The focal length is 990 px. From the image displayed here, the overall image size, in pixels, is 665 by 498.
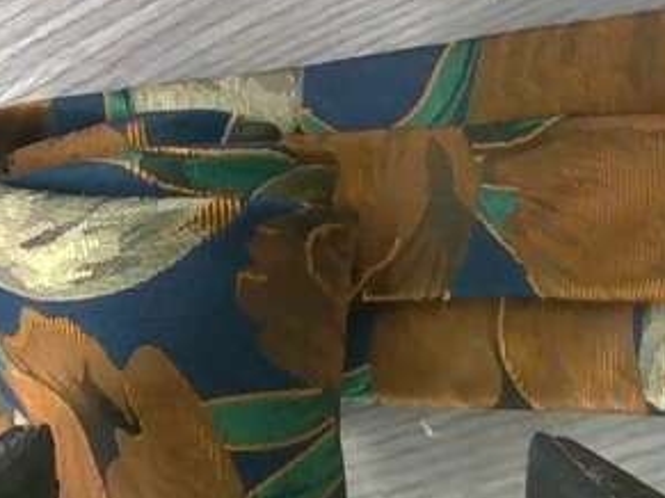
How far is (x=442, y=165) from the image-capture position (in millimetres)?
186

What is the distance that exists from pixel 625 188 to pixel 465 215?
0.03m

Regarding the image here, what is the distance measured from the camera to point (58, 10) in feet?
0.73

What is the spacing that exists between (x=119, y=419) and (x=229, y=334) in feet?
0.07

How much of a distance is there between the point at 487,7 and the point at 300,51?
38mm

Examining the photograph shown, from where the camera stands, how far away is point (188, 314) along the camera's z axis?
0.14 meters

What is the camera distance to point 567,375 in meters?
0.18

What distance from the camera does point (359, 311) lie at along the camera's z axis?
0.19 metres

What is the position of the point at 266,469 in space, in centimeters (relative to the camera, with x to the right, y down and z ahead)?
(-1.0, 3.2, 14.1)

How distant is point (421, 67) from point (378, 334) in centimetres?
5.2

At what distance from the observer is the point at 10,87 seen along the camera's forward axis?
226mm

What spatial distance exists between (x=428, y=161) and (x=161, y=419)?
0.247ft

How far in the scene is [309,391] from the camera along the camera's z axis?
14.5 cm

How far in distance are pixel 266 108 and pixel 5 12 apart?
0.228 ft

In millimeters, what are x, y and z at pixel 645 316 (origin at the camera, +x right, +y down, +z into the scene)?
(55, 12, 175)

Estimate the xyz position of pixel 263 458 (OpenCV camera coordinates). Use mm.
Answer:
(-10, 30, 140)

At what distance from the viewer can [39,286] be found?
14.3 centimetres

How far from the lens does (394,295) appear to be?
18.8cm
